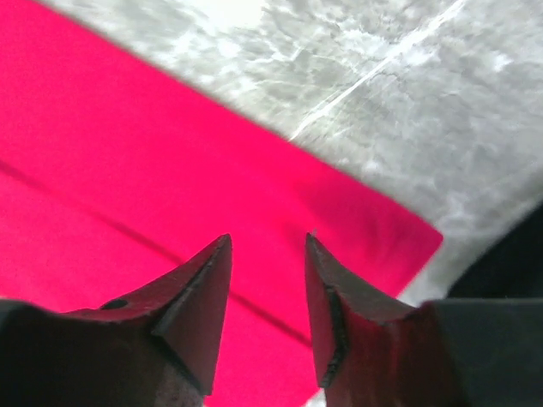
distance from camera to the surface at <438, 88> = 17 cm
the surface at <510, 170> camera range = 18 cm
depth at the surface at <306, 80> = 18 cm
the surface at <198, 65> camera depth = 18 cm
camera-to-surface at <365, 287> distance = 9 cm
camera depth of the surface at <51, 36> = 18 cm
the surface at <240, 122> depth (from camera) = 19 cm
